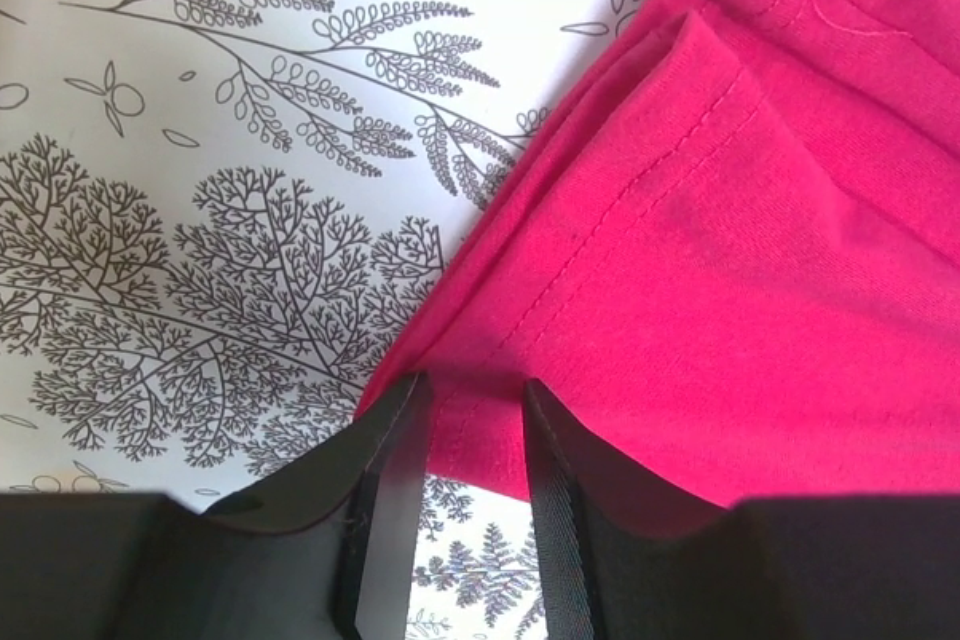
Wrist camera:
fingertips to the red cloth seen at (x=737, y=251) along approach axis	0.8 inches.
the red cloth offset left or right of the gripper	2.4 inches to the right.
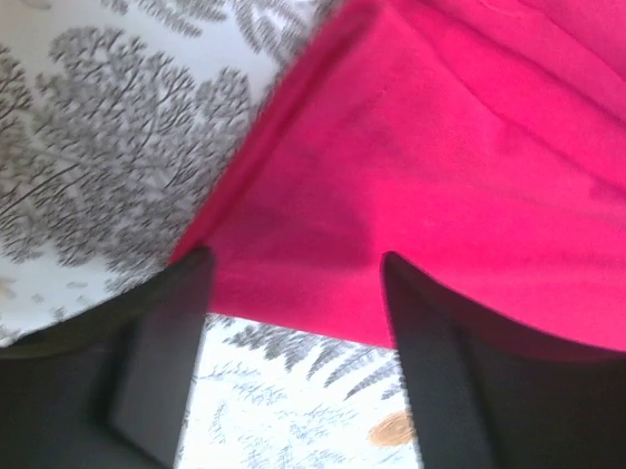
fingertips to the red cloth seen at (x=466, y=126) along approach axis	1.1 inches.
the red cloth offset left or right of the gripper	2.2 inches to the right.
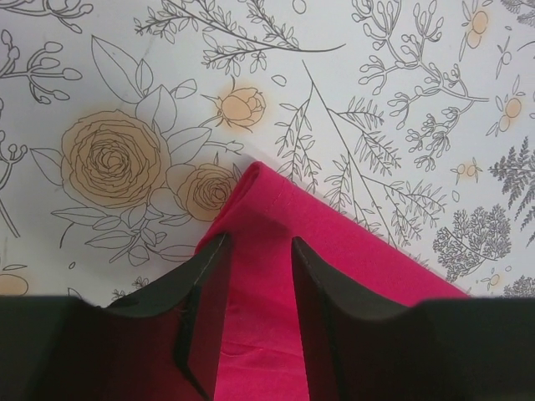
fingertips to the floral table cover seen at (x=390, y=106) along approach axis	2.4 inches.
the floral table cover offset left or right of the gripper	2.6 inches to the right.
